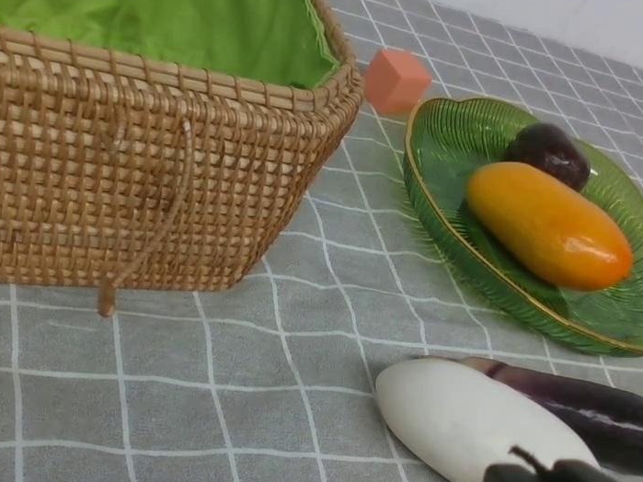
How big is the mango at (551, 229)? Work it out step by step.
True size ≈ 11.8 cm
Endpoints: (472, 174), (623, 280)
Size in the image = sqrt((623 - 472)^2 + (280 - 174)^2) = 184 px
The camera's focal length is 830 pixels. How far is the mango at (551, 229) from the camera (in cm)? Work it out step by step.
Distance from the camera = focal length * true size / size in the image = 830 * 11.8 / 184 = 53.2 cm
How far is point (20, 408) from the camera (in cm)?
36.3
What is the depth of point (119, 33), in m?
0.486
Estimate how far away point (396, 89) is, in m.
0.643
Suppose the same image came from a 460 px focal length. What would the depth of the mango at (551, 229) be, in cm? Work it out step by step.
Distance from the camera = focal length * true size / size in the image = 460 * 11.8 / 184 = 29.5 cm
